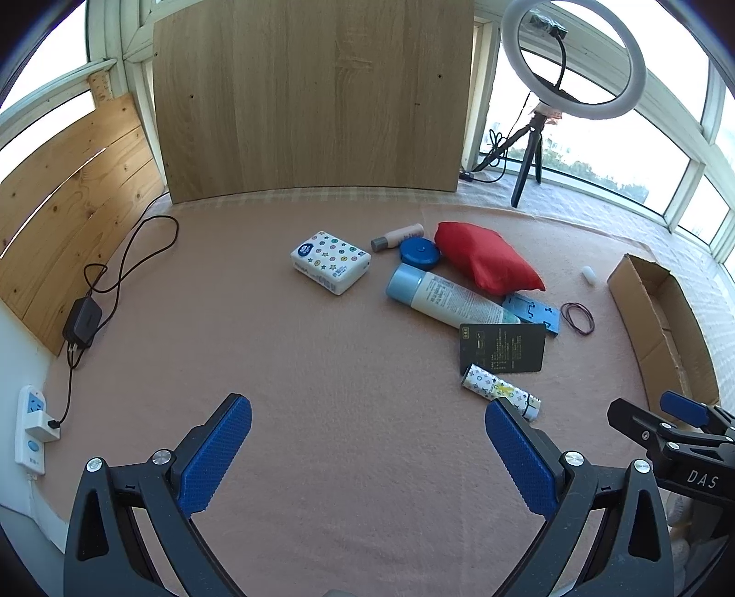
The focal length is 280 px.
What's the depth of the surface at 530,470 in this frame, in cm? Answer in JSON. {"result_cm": 6.6}
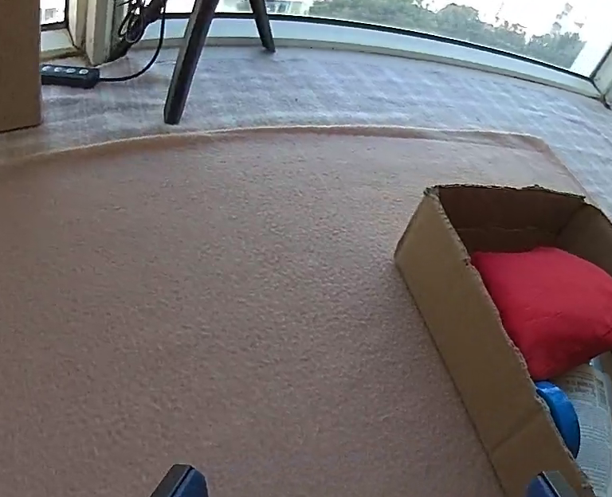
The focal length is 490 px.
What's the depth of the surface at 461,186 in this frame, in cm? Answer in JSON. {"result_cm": 29.8}
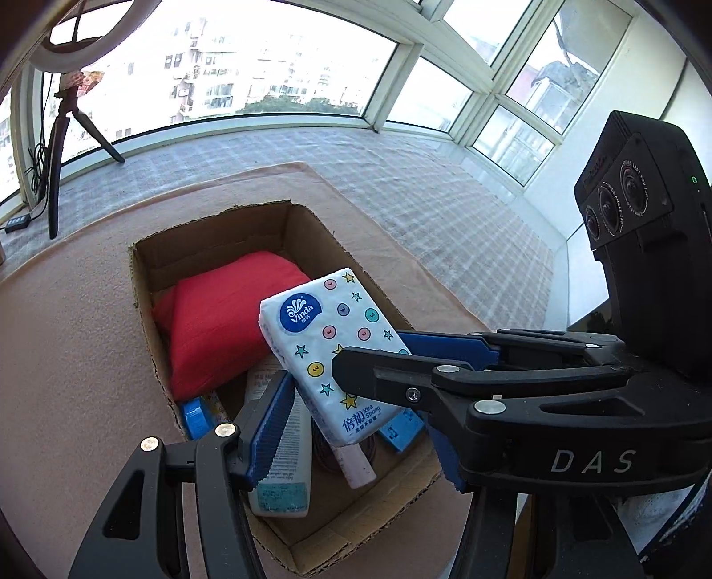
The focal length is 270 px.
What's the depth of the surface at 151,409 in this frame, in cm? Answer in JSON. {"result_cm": 15.2}
